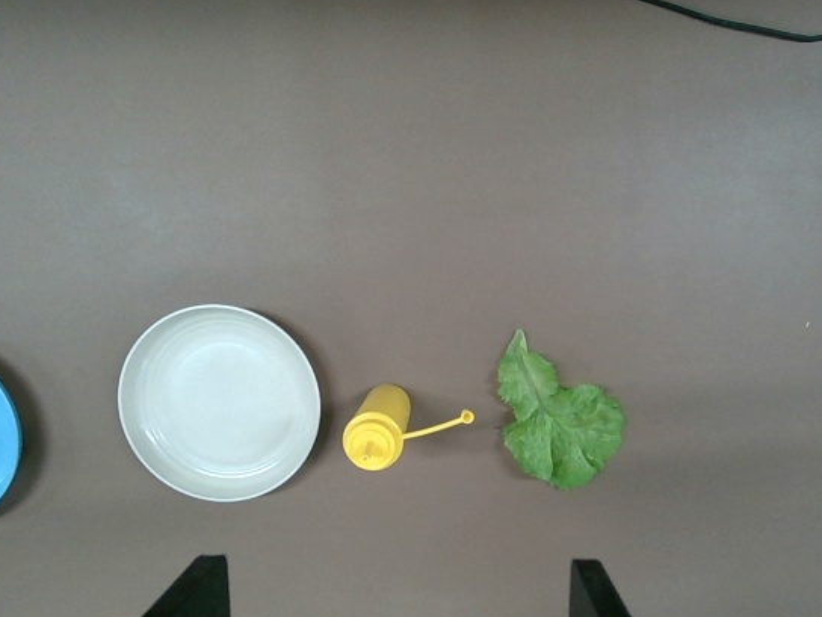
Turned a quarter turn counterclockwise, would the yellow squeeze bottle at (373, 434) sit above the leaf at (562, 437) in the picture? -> no
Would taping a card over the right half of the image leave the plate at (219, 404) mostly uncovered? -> yes
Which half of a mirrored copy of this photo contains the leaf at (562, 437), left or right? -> left
